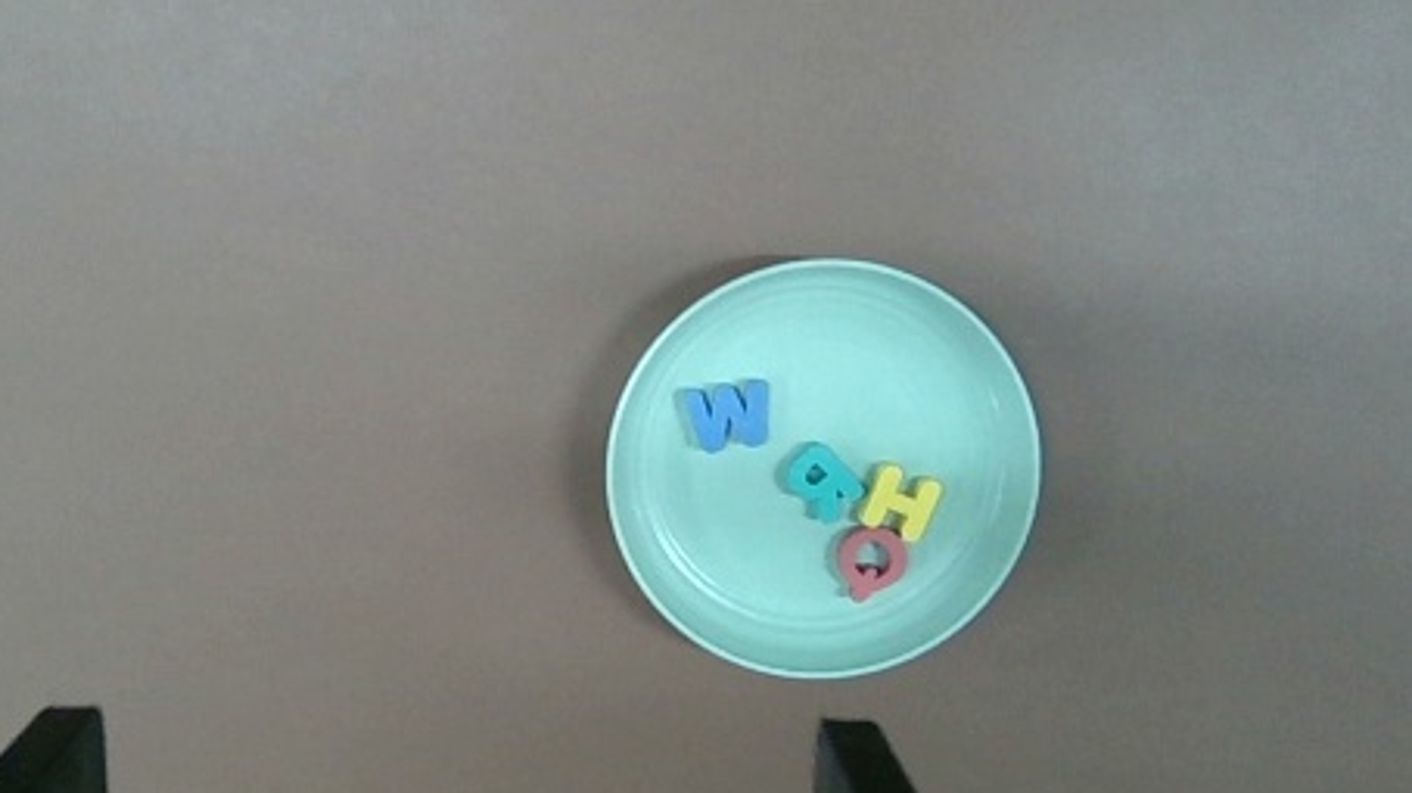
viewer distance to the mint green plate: 22 inches
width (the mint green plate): 8 inches
